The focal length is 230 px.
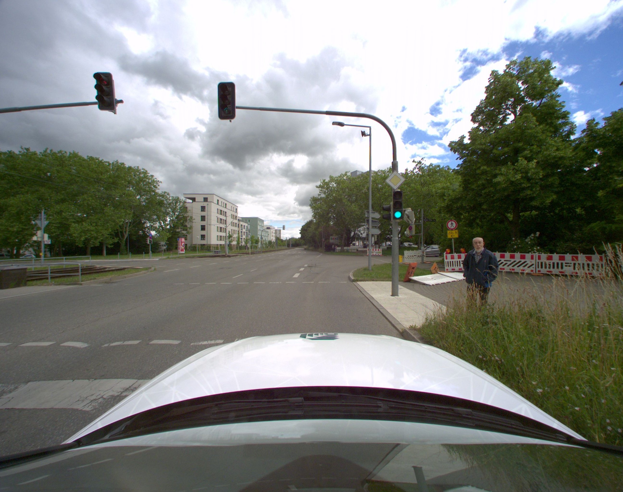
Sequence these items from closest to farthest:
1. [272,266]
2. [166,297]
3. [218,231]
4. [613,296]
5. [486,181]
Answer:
[613,296], [166,297], [486,181], [272,266], [218,231]

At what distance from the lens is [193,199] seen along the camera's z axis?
247ft

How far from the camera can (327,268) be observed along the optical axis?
15882 millimetres

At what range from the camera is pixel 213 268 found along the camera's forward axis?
17191mm

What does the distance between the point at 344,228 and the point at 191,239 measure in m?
51.1

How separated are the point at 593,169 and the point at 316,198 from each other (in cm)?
3423

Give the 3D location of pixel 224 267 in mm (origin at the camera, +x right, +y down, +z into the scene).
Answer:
(-7063, 1733, 17938)

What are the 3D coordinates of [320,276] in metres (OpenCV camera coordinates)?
(0.25, 1.59, 11.64)

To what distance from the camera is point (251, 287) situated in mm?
8843

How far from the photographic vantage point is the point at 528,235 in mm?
14575

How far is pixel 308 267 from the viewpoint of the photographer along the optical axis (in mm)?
16623

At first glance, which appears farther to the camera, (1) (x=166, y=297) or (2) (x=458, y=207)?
(2) (x=458, y=207)

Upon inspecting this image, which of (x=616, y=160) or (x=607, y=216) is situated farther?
(x=607, y=216)

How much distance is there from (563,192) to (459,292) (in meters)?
13.5

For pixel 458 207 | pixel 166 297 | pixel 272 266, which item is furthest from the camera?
pixel 272 266

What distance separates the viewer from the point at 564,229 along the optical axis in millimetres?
12992

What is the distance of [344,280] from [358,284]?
139 cm

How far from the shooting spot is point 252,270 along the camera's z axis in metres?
15.3

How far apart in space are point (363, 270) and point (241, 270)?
26.4 ft

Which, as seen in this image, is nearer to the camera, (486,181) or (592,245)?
(592,245)

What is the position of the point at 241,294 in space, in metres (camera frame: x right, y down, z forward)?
(-2.44, 1.62, 7.60)

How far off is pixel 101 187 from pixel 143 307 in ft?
12.1

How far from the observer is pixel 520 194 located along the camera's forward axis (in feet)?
37.4
